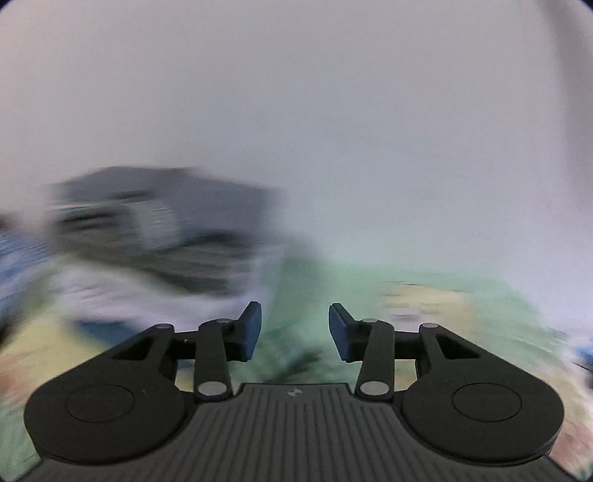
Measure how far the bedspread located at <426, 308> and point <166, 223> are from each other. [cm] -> 34.3
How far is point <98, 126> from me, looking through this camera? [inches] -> 15.0
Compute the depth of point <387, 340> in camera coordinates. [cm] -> 8.3
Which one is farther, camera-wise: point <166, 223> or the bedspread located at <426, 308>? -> bedspread located at <426, 308>
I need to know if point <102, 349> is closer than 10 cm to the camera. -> No
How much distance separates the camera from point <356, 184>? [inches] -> 15.2
